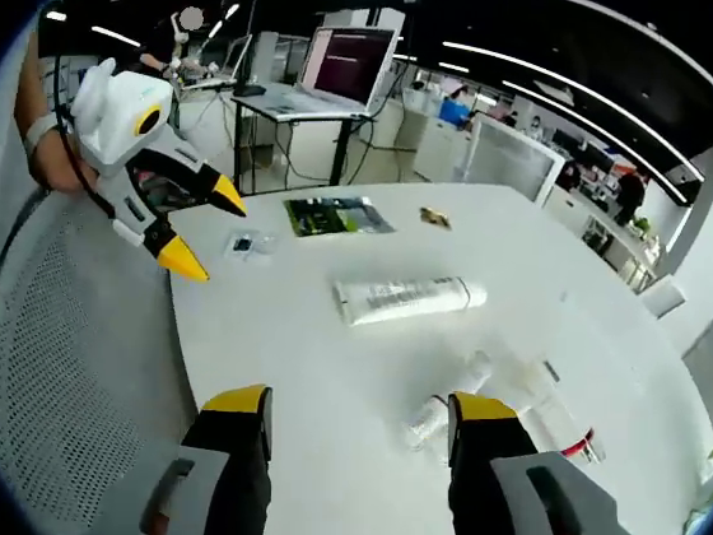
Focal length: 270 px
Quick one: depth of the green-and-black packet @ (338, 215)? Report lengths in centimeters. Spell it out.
Forty-two centimetres

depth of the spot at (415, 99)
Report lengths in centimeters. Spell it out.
Two hundred eighty-four centimetres

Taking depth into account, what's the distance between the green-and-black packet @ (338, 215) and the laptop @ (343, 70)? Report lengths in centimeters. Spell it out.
Forty-seven centimetres

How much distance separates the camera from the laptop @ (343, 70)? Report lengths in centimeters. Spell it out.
Fifty-eight centimetres

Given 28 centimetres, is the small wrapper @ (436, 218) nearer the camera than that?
No

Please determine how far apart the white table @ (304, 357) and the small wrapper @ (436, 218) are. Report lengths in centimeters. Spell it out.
Thirty-nine centimetres

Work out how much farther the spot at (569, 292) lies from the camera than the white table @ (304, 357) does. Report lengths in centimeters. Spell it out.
Twenty-one centimetres

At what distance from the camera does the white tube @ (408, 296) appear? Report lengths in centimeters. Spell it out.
Twenty-nine centimetres

